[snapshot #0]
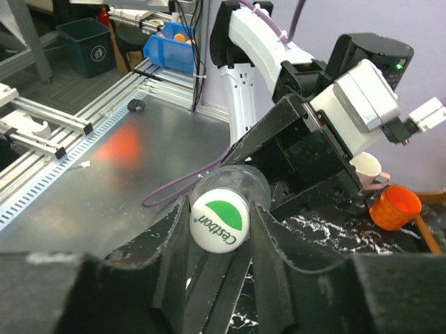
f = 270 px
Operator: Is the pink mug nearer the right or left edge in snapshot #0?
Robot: Right.
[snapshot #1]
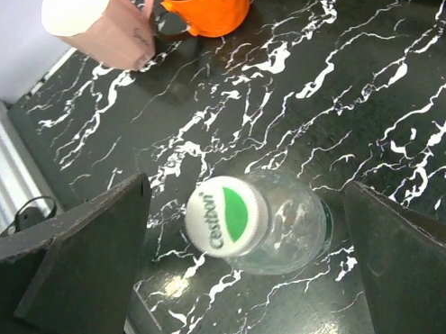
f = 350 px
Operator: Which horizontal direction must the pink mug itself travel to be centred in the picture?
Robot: Right.
